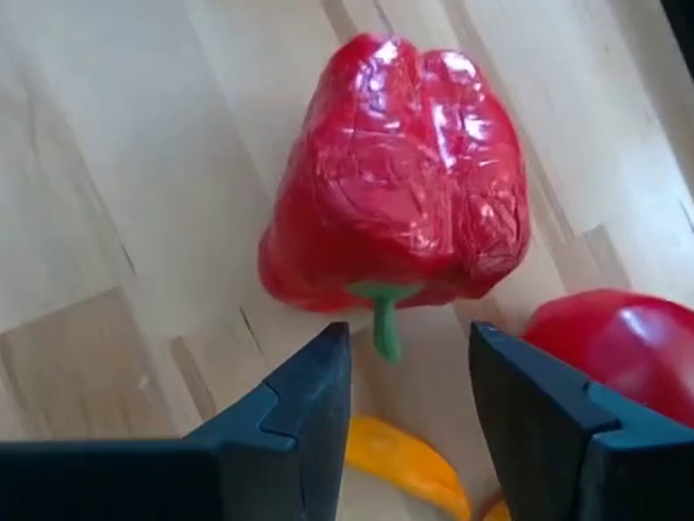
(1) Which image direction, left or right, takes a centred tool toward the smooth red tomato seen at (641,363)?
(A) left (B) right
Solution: (B) right
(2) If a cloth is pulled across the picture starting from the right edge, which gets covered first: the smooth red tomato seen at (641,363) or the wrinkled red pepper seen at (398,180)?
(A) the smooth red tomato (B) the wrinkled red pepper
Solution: (A) the smooth red tomato
